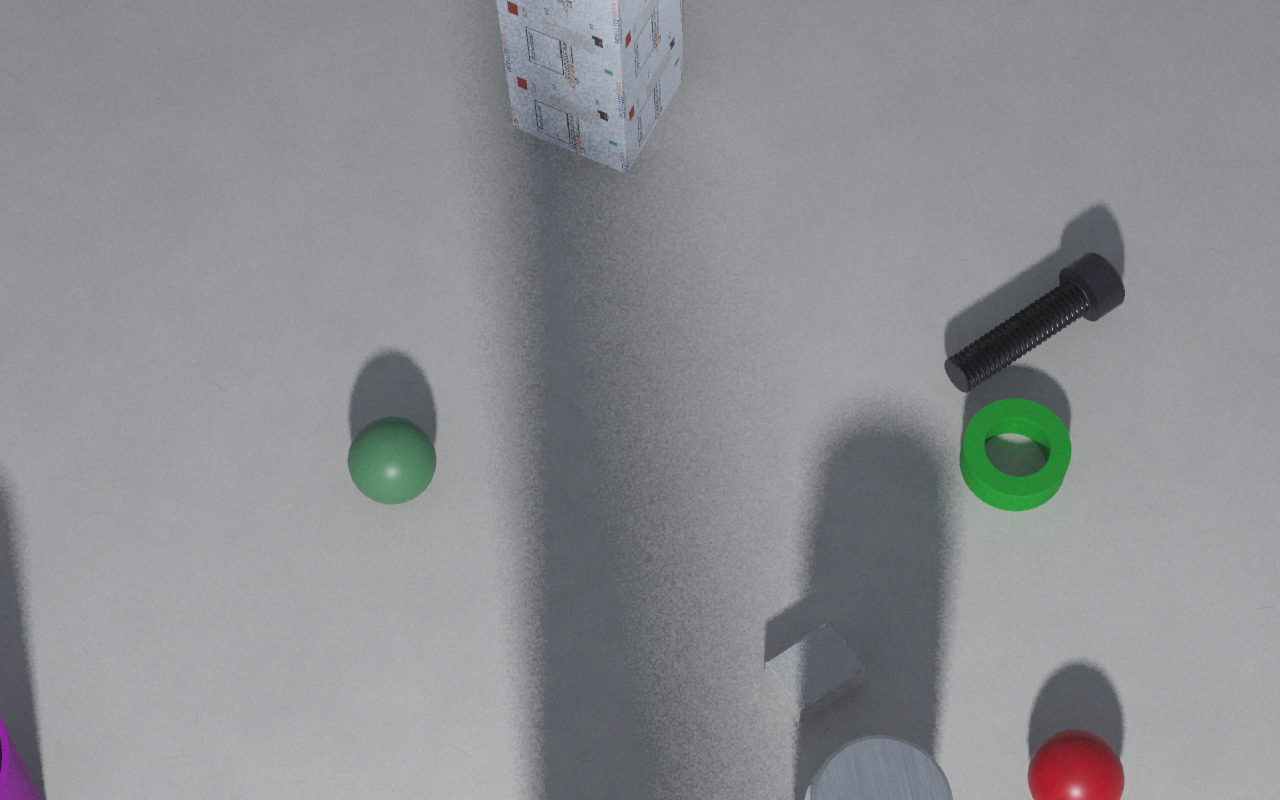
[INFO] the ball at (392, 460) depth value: 104.0 cm.
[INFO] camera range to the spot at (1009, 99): 116.8 cm.
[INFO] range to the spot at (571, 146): 115.5 cm.
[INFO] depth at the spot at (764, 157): 115.6 cm.
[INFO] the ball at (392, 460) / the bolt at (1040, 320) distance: 32.6 cm.
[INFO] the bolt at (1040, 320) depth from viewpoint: 108.4 cm.
